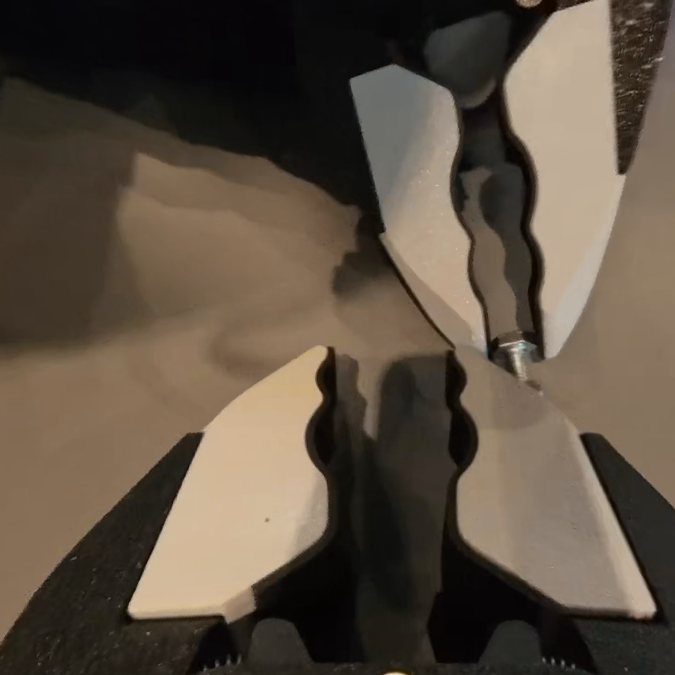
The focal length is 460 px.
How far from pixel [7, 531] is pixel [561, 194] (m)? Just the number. 0.184
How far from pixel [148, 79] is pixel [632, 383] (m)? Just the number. 0.239
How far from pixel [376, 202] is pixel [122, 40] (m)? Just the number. 0.147
